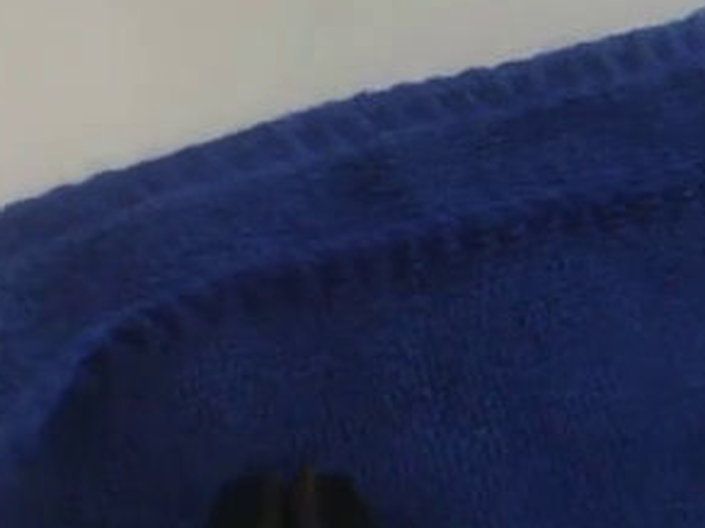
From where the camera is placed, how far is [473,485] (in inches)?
5.15

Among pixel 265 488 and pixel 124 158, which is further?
pixel 124 158

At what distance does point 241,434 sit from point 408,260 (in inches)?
1.07

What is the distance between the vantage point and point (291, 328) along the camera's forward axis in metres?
0.130

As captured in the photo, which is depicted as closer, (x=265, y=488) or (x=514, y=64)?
(x=265, y=488)

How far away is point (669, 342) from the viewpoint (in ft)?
0.463

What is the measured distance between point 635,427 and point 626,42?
0.157 feet

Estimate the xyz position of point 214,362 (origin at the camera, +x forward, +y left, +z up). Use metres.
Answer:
(0.127, 0.015, -0.010)

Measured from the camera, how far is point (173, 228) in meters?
0.130

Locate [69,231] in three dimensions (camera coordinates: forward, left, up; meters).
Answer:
(0.130, 0.031, 0.004)

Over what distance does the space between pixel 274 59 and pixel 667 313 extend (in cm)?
5.5

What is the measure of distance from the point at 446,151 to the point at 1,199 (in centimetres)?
5.2

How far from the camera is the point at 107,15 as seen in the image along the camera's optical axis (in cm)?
14.1

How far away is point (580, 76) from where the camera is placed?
0.148 meters

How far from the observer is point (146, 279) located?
0.127m

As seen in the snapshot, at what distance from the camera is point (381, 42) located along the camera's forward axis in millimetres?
147

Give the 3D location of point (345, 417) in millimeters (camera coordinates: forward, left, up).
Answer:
(129, 1, -17)

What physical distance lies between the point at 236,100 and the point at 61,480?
0.049 metres

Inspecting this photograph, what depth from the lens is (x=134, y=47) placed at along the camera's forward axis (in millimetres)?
140

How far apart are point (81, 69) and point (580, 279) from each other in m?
0.063

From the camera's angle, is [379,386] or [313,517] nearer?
[313,517]
